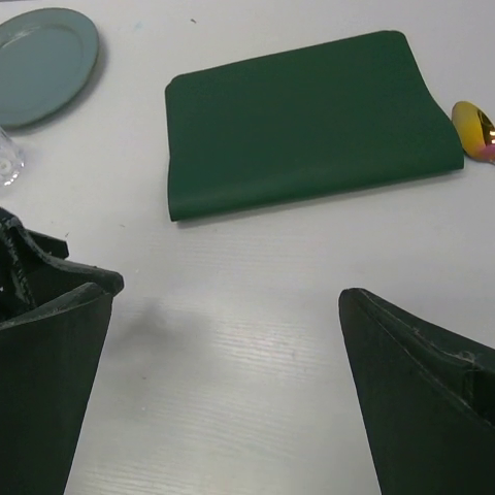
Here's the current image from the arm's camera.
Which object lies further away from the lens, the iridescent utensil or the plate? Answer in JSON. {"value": "plate"}
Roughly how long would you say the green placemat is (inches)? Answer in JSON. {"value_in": 11.7}
